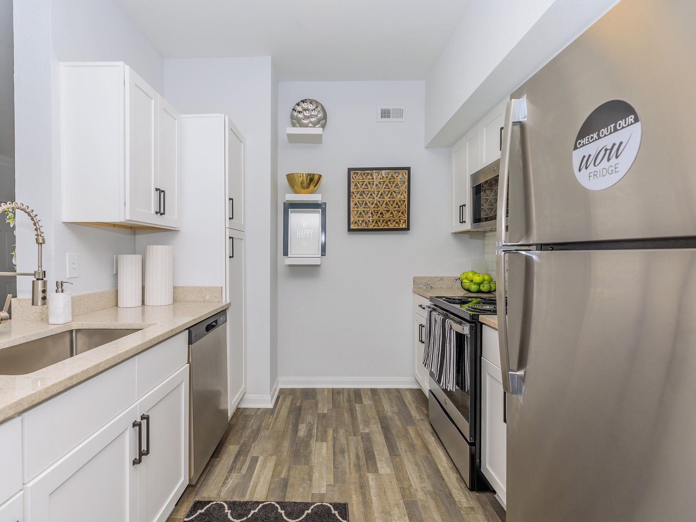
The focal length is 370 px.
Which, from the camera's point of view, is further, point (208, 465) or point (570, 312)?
point (208, 465)

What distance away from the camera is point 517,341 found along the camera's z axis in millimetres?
1031

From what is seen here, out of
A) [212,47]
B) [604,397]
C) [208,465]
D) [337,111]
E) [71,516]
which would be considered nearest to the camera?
[604,397]

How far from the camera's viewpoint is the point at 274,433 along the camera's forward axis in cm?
259

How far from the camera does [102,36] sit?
2.16 meters

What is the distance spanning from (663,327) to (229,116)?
10.1 feet

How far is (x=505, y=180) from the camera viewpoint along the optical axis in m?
1.08

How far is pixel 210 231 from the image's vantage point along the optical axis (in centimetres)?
252

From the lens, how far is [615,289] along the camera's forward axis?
0.71 meters

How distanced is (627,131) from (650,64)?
103mm

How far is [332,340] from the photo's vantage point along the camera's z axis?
352cm

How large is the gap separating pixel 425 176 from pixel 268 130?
1.49 meters

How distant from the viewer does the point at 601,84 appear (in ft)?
2.37

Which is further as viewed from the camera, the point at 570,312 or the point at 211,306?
the point at 211,306

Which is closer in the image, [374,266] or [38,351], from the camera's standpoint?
[38,351]

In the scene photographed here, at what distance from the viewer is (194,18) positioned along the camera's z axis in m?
2.48

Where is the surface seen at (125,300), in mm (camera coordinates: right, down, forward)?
(-1384, 244, 2278)

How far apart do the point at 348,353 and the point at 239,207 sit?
5.52 ft

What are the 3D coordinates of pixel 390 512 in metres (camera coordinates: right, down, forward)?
(0.20, 1.22, 1.82)

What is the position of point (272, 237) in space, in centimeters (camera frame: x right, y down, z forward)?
(-63, -20, 312)

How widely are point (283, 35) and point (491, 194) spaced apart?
188cm

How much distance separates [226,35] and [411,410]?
10.5 feet

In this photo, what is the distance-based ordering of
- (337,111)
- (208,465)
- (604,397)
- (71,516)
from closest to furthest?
(604,397)
(71,516)
(208,465)
(337,111)
